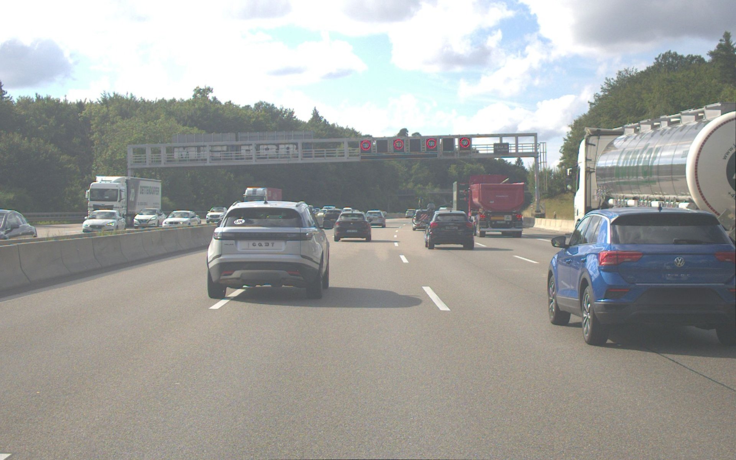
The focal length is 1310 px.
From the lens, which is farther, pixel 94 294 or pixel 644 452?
pixel 94 294

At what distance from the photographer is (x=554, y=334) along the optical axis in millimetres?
16079

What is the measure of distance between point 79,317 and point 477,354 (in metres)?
6.60

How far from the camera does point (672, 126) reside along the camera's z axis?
102 ft

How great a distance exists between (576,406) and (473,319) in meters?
7.80

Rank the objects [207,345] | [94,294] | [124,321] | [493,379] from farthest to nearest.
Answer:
[94,294]
[124,321]
[207,345]
[493,379]

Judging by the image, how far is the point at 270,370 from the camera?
12.4 meters

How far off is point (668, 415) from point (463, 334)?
6.34 metres

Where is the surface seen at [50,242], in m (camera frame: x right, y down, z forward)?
(-6.53, 0.35, 27.27)

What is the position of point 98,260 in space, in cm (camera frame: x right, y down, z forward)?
(-636, 84, 3126)

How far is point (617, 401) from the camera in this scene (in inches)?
415

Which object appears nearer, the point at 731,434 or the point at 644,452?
the point at 644,452

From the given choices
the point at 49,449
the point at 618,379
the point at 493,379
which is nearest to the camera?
the point at 49,449

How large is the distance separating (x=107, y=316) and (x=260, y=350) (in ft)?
14.9

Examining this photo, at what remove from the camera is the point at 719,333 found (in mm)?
12993

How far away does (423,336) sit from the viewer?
1555 cm

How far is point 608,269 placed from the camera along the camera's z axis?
14079 mm

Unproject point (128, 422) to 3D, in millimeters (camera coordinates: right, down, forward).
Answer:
(-1684, 1391, 9331)

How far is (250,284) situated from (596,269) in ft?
22.8

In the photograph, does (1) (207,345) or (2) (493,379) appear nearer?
(2) (493,379)

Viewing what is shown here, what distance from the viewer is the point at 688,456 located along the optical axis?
26.6ft

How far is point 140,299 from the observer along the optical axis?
70.5 ft

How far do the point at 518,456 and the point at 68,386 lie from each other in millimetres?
4676
